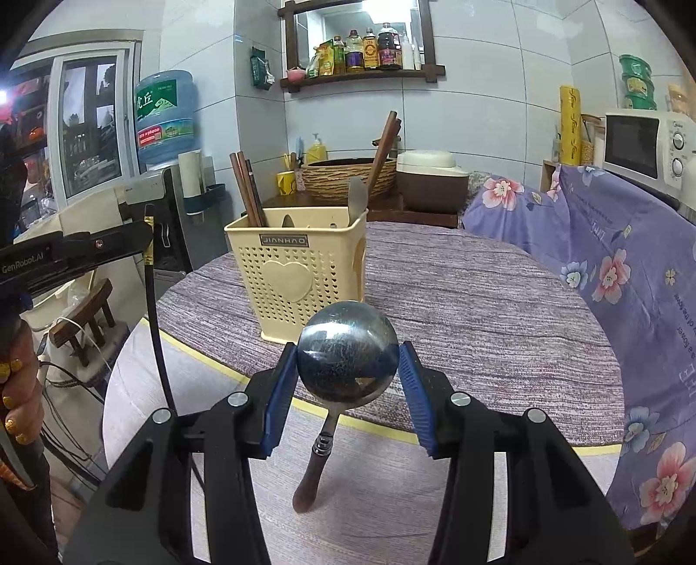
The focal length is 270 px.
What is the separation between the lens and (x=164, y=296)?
43.1 cm

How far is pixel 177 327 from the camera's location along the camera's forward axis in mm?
353

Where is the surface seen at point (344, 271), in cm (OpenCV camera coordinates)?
(-0.4, -0.8, 24.2)

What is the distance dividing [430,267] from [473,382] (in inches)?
9.96

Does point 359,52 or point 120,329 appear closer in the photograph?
point 120,329

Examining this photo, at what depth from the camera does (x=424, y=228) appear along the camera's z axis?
63.4 centimetres

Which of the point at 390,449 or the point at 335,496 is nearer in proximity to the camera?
the point at 335,496

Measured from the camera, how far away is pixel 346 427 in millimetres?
218

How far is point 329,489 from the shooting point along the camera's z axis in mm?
164

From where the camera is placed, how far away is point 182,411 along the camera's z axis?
0.22m

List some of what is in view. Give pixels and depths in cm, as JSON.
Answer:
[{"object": "round table", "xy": [478, 304], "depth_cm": 35.8}, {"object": "metal spoon", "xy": [348, 352], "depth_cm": 11.3}]

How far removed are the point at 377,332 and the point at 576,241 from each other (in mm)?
943

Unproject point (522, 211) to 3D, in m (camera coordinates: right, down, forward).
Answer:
(0.514, -0.206, 0.654)

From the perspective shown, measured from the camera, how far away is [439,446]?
6.2cm

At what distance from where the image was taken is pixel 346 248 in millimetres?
228

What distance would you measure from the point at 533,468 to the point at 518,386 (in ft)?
0.77

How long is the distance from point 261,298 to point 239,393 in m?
0.23

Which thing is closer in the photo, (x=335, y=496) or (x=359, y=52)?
(x=335, y=496)
